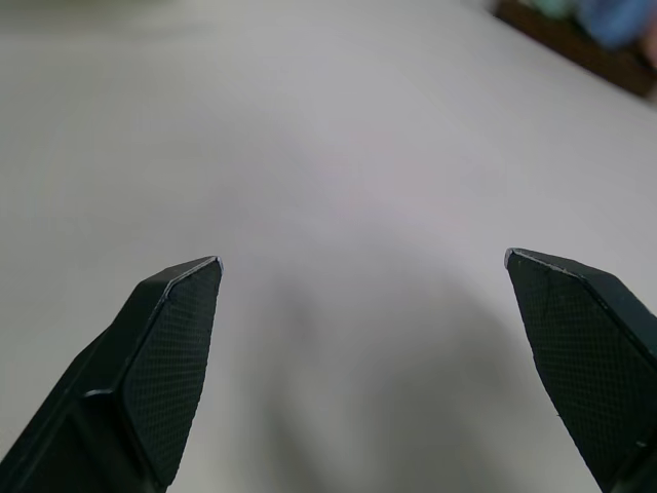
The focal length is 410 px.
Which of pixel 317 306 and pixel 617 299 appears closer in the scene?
pixel 617 299

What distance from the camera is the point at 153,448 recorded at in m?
0.06

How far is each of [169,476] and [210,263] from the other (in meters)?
0.04

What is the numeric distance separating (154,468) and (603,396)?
75 mm

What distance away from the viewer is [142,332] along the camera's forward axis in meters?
0.06

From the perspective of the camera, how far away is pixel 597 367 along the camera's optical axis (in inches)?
2.67

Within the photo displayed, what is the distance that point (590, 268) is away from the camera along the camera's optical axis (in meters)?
0.08

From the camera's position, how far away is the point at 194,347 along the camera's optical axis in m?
0.08

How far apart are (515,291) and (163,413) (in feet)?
0.27

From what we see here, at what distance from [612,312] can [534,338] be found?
2.6cm

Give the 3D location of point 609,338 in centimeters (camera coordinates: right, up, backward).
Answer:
(4.6, -1.5, -6.5)

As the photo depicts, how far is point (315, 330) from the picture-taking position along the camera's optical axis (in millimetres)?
144

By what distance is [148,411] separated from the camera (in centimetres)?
6.3

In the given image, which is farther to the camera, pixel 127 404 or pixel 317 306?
pixel 317 306

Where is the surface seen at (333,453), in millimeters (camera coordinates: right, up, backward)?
(3, -62, -121)

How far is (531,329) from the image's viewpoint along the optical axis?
3.58 inches

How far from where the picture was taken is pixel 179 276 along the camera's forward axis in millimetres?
79

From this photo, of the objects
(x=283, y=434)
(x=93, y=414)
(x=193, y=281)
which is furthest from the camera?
(x=283, y=434)

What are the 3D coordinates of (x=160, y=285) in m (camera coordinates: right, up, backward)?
(-0.030, -0.007, -0.074)

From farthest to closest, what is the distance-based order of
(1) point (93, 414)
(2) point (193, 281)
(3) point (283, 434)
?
1. (3) point (283, 434)
2. (2) point (193, 281)
3. (1) point (93, 414)

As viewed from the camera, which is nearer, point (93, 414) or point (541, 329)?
point (93, 414)

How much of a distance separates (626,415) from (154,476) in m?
0.07
